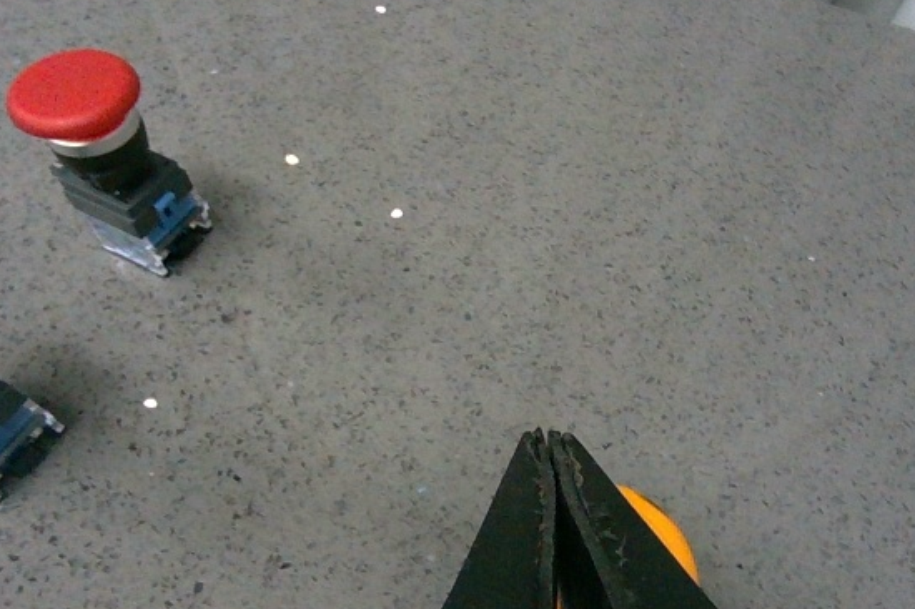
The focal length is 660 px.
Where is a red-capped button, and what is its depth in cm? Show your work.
Location: (72, 95)
Endpoints: (7, 94), (138, 94)
Size in pixels = 138 - 7 = 131 px
True size ≈ 3.8 cm
Distance from the camera = focal length · true size / size in pixels = 660 · 3.8 / 131 = 19.1 cm
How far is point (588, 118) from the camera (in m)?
0.319
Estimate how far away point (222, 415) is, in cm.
22.8
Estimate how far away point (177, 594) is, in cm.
19.6
